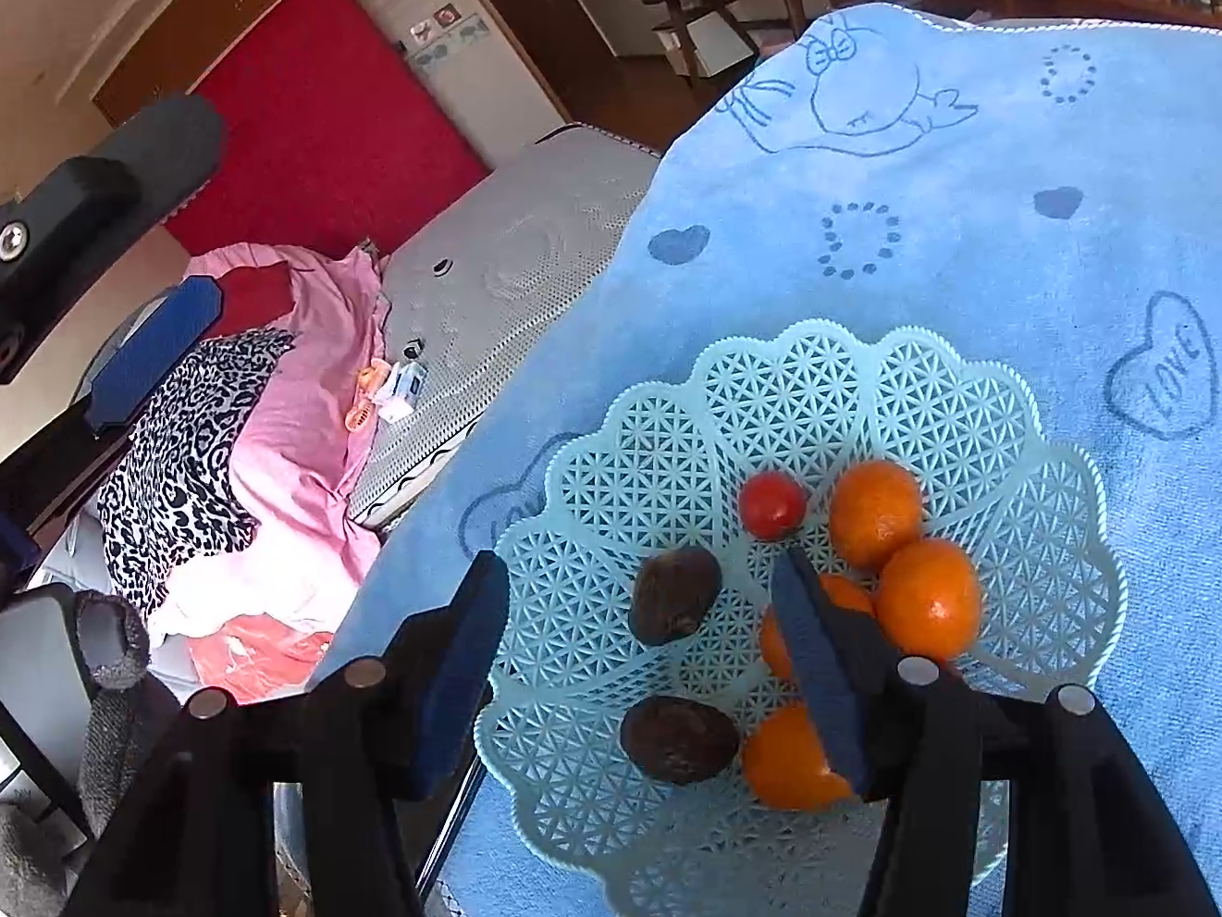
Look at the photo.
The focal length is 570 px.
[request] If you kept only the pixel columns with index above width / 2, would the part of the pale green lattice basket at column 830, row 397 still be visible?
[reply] yes
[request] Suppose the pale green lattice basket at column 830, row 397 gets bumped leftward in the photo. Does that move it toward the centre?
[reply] yes
